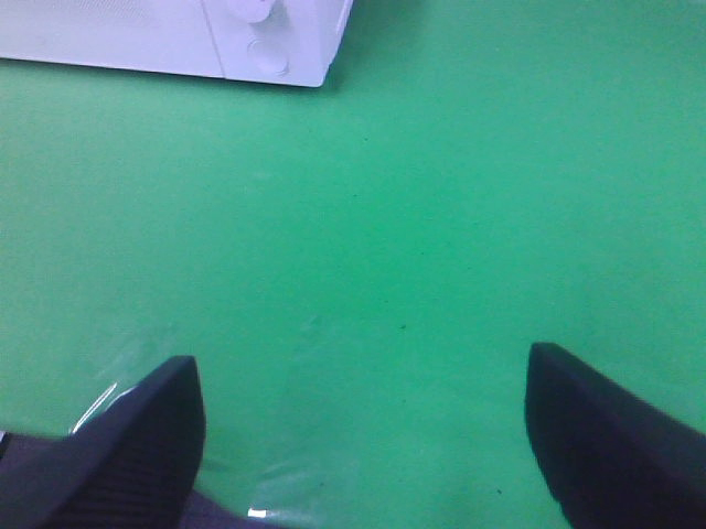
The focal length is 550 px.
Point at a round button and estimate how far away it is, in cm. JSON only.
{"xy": [266, 54], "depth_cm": 46.3}
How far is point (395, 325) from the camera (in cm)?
38.4
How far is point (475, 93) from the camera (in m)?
0.496
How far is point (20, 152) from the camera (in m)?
0.468
